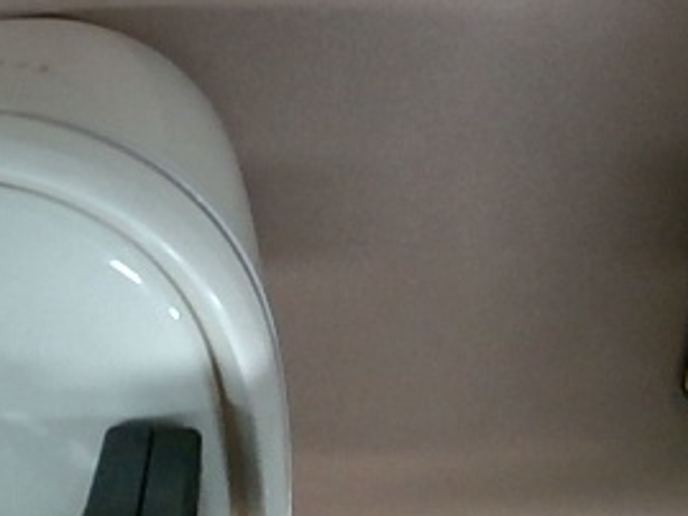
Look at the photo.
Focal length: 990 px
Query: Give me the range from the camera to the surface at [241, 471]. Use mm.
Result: 163 mm.
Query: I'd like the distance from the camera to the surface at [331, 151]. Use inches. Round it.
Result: The surface at [331, 151] sits about 11 in away.
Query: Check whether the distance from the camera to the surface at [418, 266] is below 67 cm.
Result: yes
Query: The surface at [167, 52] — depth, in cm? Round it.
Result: I'd say 27 cm.
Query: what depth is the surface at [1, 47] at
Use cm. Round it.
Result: About 21 cm.
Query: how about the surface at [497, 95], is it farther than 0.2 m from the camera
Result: yes
